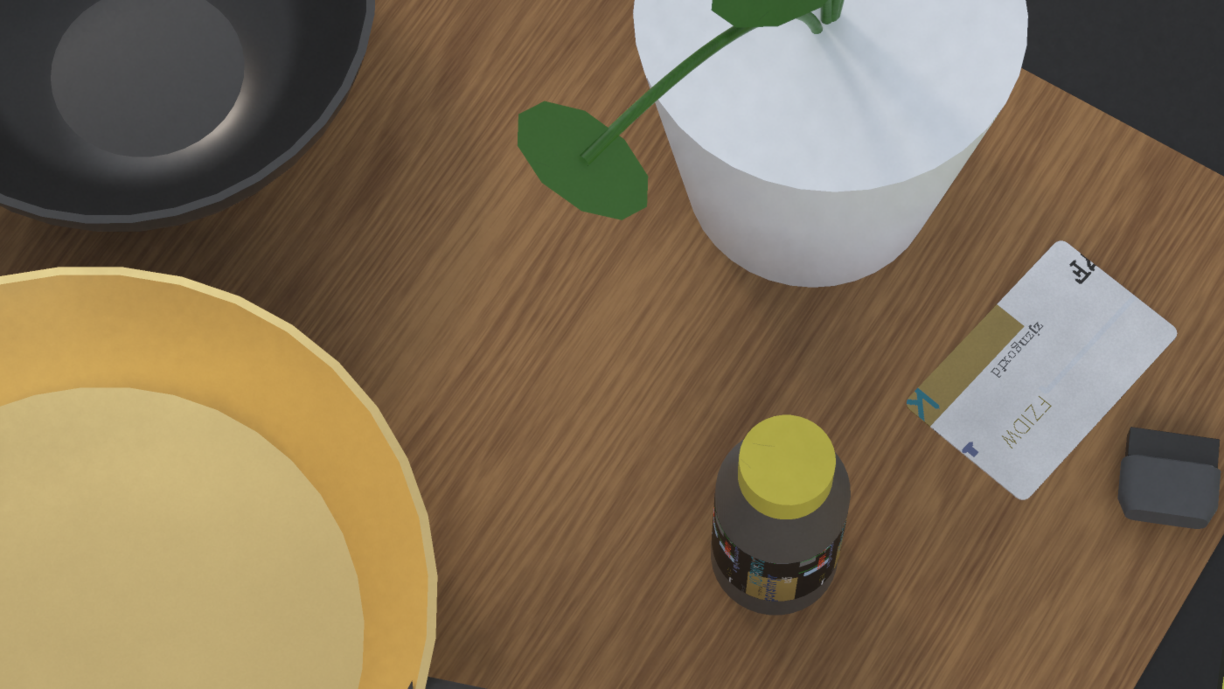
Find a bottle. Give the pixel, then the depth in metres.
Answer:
(779,516), 0.906 metres

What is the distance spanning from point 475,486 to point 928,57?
0.702 feet

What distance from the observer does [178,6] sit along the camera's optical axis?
106.5cm

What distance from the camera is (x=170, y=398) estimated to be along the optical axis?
1.00m

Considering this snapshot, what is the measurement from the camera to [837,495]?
0.92 metres

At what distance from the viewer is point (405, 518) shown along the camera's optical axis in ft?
3.12

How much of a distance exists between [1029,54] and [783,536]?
0.24 m

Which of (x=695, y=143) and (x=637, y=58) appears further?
(x=637, y=58)

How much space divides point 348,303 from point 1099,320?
263 mm

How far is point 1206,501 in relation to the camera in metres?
0.98

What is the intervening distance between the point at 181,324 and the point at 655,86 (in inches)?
8.66

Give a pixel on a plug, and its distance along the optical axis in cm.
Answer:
[1170, 478], 98.1 cm

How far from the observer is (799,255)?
98.5 cm

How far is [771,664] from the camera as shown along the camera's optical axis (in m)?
0.97

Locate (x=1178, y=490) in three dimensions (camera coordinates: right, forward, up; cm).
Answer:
(19.1, 97.9, -4.9)

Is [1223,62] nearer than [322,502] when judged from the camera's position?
No

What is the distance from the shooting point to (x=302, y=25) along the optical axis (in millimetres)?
1051

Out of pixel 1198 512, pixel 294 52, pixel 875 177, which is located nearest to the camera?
pixel 875 177

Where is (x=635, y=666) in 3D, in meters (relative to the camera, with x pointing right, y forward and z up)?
(0.008, 0.969, -0.107)
